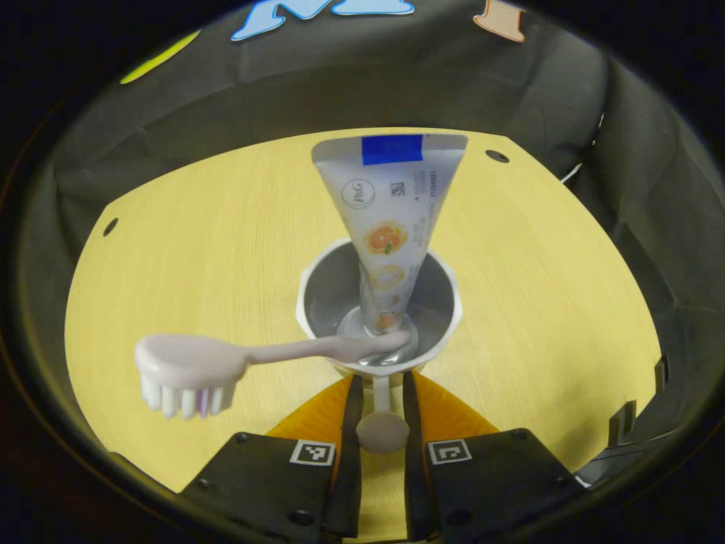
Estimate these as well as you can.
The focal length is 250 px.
The surface at <266, 303> is how far from the camera?
Maybe 23.2 cm.
The surface at <299, 448> is how far from the camera?
Maybe 6.3 cm.
The surface at <241, 276> is how far from the camera?
Maybe 24.8 cm.
The surface at <368, 448> is how far from the camera?
Maybe 7.5 cm.
The surface at <271, 284> is how far from the camera?
Maybe 24.3 cm.
